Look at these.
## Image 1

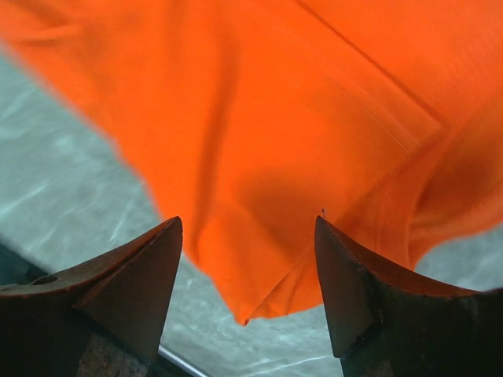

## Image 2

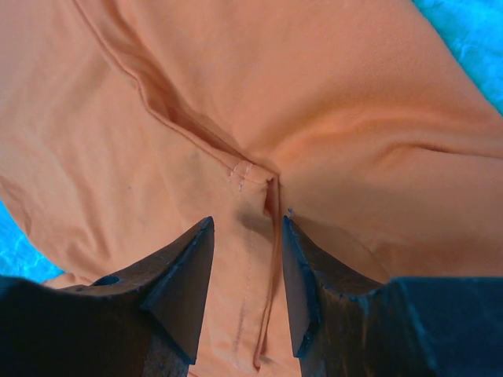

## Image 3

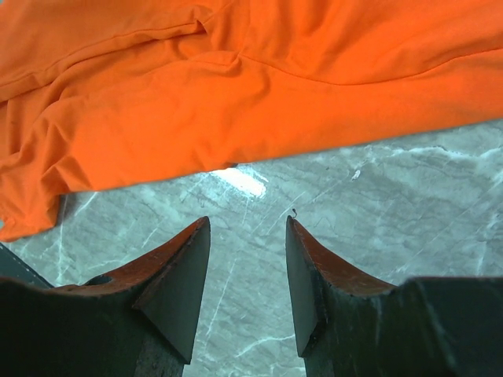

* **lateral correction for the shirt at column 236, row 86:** left
